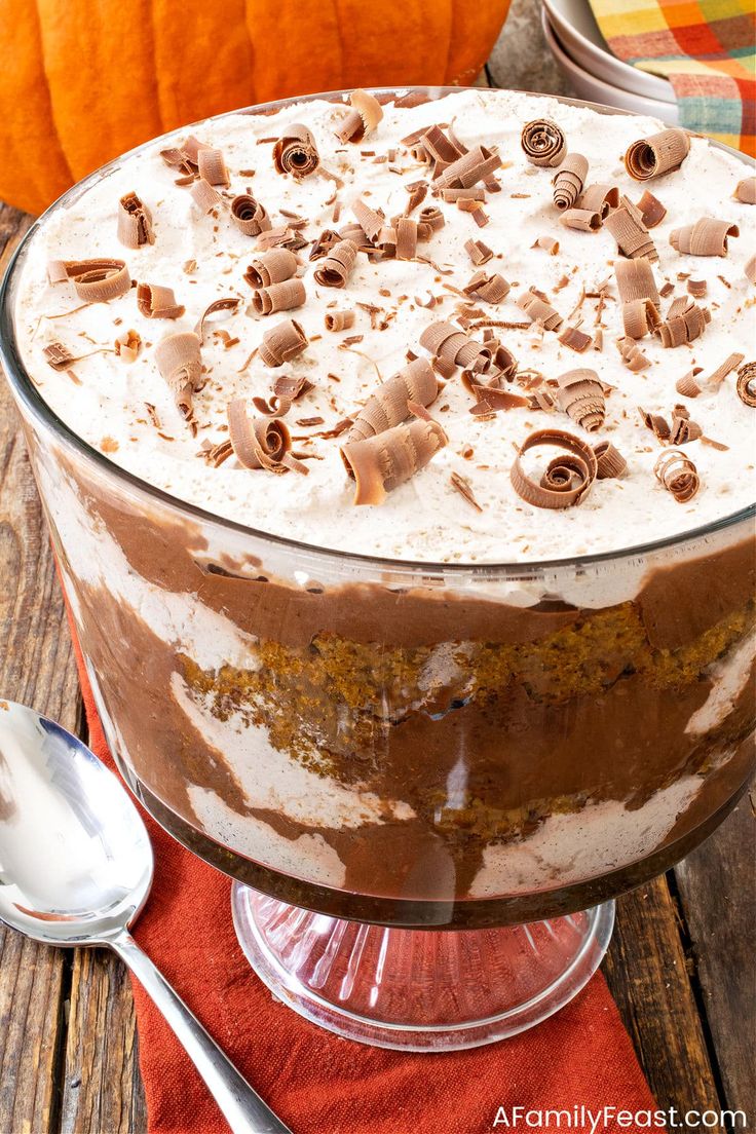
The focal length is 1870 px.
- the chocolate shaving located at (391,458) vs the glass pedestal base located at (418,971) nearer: The chocolate shaving.
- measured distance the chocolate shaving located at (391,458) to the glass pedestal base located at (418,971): 8 inches.
